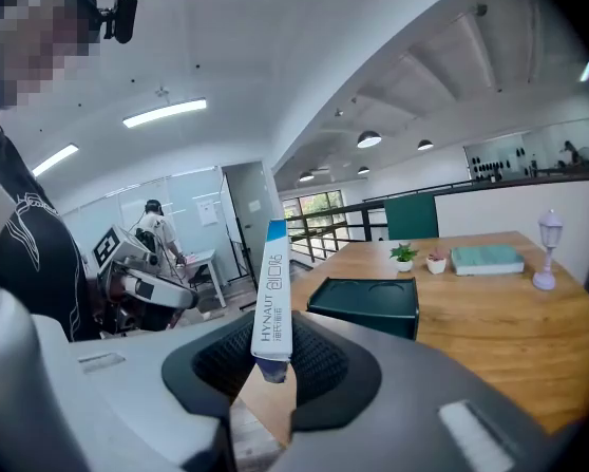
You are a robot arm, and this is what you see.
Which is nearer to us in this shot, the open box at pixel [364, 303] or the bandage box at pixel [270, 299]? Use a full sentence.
Between the open box at pixel [364, 303] and the bandage box at pixel [270, 299], the one more in the foreground is the bandage box.

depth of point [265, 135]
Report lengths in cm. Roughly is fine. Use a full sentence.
In this image, the depth of point [265, 135] is roughly 309 cm.

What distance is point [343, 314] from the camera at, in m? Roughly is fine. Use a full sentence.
Point [343, 314] has a depth from the camera of 0.32 m.

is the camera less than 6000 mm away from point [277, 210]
Yes

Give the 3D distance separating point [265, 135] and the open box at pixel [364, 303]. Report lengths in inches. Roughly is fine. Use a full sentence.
Point [265, 135] and the open box at pixel [364, 303] sit about 145 in from each other.

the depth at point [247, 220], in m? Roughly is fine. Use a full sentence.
Relative to the camera, point [247, 220] sits at a depth of 3.61 m.

